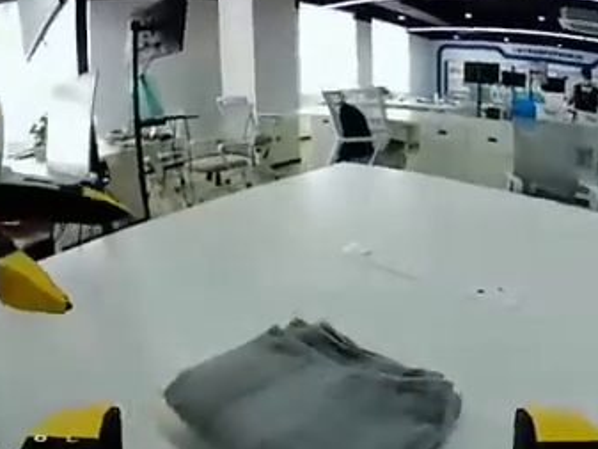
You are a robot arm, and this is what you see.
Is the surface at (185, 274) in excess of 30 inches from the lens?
No.
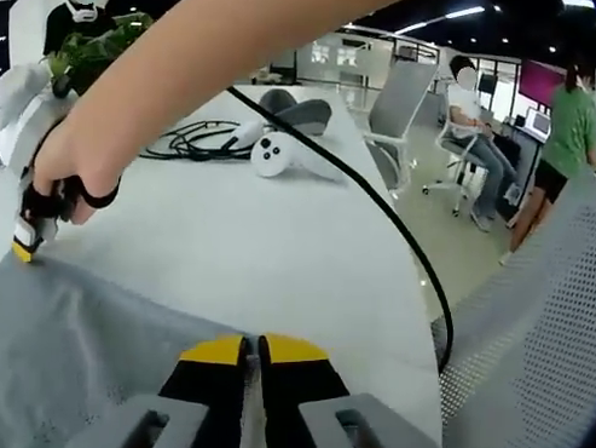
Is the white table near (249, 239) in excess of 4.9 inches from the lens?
Yes.
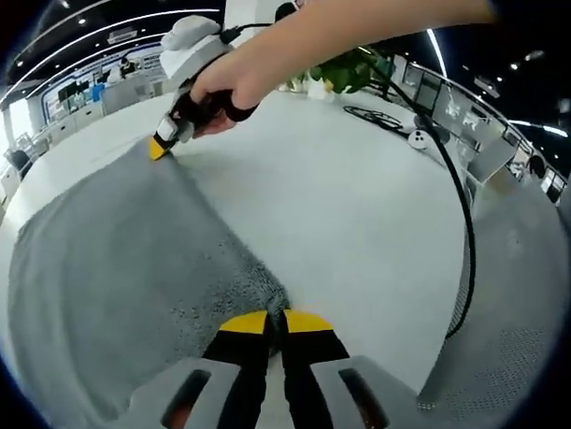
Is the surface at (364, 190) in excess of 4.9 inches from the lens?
Yes.
